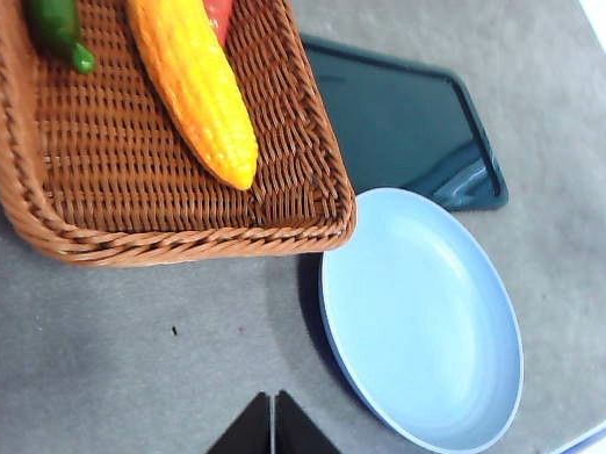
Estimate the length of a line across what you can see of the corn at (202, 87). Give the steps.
Real span ~ 4.6 cm
Endpoints: (164, 104), (234, 74)
Span in the image = sqrt((234 - 164)**2 + (104 - 74)**2) = 76 px
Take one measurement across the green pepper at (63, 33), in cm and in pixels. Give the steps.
Real span ~ 2.4 cm
Endpoints: (38, 42), (80, 28)
Span in the image = sqrt((80 - 38)**2 + (42 - 28)**2) = 44 px
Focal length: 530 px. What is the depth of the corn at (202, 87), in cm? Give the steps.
Distance from the camera = focal length * real span / span in the image = 530 * 4.6 / 76 = 32.1 cm
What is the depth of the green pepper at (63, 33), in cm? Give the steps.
Distance from the camera = focal length * real span / span in the image = 530 * 2.4 / 44 = 28.9 cm
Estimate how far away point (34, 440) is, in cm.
24.5
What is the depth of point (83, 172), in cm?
29.3
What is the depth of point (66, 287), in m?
0.277
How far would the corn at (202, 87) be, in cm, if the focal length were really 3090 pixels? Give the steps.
Distance from the camera = focal length * real span / span in the image = 3090 * 4.6 / 76 = 187.0 cm
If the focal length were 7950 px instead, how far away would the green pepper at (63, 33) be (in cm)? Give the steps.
Distance from the camera = focal length * real span / span in the image = 7950 * 2.4 / 44 = 433.6 cm
